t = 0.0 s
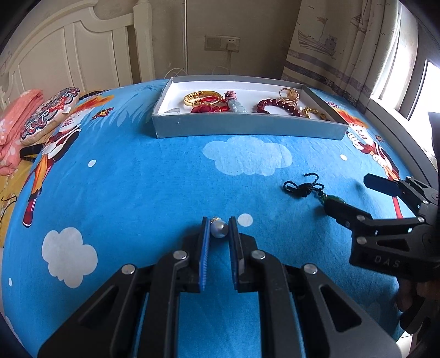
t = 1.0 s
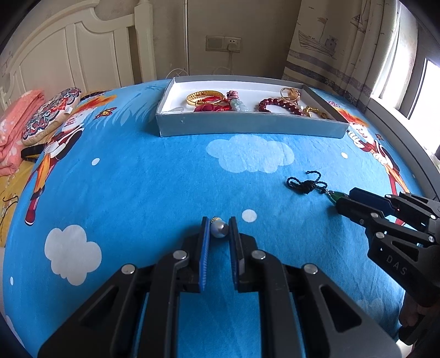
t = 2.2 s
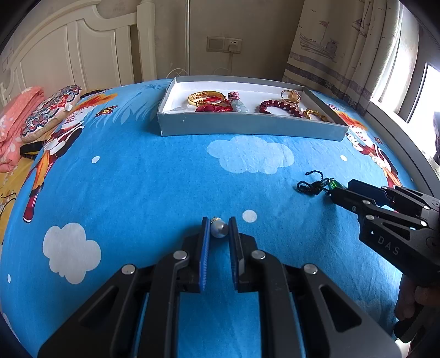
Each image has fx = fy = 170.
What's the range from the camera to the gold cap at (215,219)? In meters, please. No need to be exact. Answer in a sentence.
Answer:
That's 0.13 meters.
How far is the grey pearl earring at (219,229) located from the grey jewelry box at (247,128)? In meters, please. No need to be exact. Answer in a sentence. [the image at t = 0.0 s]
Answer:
I'd say 0.13 meters.
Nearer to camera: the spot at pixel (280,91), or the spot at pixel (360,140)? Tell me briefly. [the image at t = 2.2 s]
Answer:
The spot at pixel (360,140), by the look of it.
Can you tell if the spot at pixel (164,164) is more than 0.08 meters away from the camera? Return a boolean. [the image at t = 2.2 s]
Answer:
true
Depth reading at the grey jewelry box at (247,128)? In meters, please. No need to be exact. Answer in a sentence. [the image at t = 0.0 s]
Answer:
I'd say 0.20 meters.
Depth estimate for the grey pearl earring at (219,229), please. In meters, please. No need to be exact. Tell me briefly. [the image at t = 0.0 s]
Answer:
0.12 meters or so.
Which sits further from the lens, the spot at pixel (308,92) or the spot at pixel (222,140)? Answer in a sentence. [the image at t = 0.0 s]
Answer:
That would be the spot at pixel (308,92).
